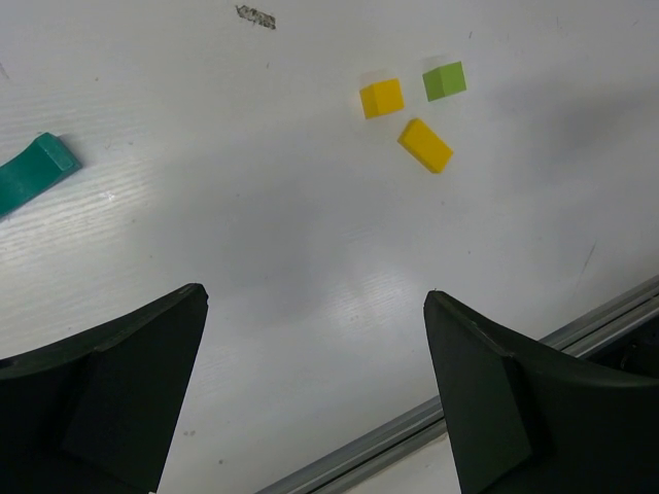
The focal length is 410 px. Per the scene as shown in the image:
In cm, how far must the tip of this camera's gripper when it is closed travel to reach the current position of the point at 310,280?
20.6

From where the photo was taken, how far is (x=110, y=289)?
0.296 m

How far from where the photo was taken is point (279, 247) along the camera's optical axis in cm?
34.0

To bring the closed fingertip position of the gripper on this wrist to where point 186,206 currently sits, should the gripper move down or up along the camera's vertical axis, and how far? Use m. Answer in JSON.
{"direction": "up", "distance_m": 0.051}

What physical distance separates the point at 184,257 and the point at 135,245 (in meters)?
0.036

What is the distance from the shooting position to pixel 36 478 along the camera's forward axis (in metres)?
0.070

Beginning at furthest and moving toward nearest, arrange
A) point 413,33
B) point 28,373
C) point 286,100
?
point 413,33 > point 286,100 > point 28,373

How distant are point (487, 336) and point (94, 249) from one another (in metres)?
0.284

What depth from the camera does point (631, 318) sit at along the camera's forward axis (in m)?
0.519

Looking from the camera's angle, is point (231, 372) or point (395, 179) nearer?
point (231, 372)

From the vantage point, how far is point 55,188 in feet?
0.902

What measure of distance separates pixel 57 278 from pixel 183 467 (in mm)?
184

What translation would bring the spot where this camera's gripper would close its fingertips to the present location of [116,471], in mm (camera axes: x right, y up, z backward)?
(-42, -33, 59)

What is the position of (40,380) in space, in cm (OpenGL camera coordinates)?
(-4.8, -2.1, -6.6)

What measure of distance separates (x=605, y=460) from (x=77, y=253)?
318mm

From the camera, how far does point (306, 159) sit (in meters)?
0.339

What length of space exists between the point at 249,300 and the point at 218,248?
0.050 m

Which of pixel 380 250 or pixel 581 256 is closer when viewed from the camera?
pixel 380 250

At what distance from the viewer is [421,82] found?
370mm

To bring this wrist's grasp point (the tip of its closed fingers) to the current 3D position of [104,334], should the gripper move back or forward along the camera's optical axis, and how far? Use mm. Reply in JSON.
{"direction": "back", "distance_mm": 55}

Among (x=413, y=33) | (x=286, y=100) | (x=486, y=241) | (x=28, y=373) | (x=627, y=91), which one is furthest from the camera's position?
(x=627, y=91)

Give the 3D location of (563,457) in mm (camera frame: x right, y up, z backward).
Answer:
(38, -33, -64)

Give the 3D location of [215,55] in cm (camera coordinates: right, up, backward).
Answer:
(-8.6, 14.7, -30.2)

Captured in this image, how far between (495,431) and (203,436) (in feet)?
1.024

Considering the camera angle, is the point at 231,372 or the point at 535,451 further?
the point at 231,372

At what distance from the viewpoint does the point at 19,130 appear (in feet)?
0.864

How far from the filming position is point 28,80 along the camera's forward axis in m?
0.262
